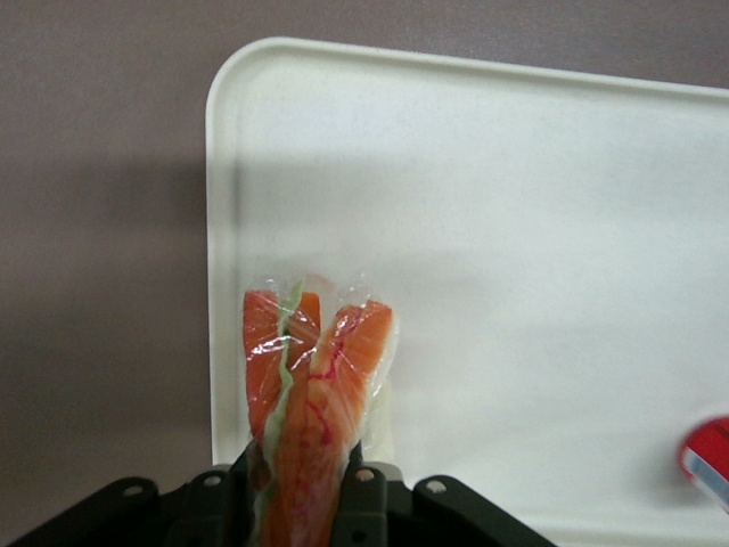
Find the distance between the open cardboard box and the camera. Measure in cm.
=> Not in this picture.
What's the range from the camera to the sandwich, in cm?
=> About 13.5 cm.
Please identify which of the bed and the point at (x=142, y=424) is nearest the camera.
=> No bed in view.
